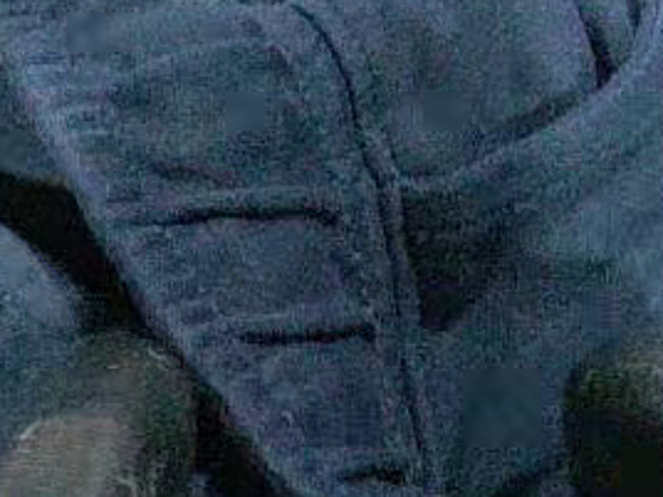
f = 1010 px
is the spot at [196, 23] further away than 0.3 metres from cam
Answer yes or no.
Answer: no
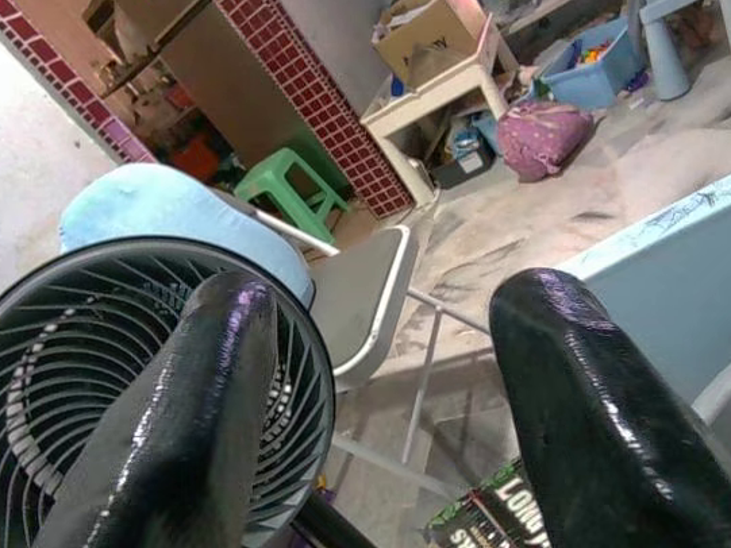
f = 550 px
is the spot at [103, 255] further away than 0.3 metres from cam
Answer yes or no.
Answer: yes
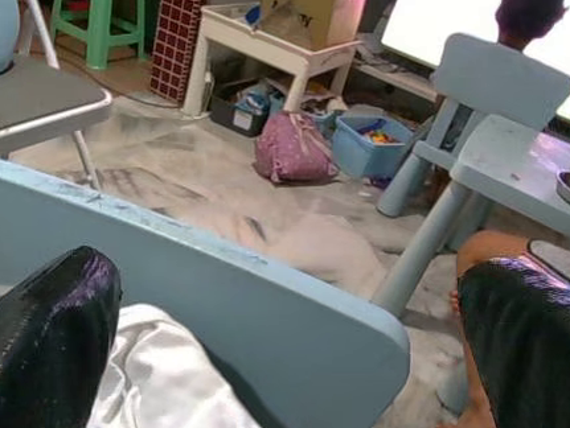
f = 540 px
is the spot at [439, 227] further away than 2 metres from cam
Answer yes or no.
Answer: no
